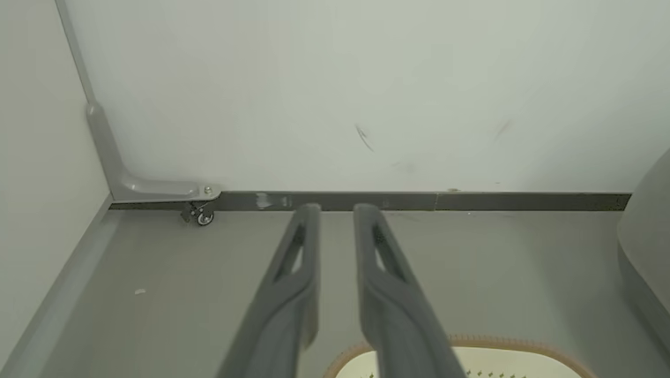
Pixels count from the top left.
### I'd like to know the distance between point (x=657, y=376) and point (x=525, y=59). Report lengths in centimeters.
roughly 56.2 centimeters

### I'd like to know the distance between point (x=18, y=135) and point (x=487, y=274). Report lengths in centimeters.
roughly 80.2 centimeters

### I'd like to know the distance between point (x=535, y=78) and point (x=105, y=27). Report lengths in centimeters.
roughly 78.4 centimeters

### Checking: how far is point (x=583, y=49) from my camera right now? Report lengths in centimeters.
roughly 75.3 centimeters

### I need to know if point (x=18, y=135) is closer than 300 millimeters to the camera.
no

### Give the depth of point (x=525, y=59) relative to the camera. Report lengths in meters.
roughly 0.767 meters

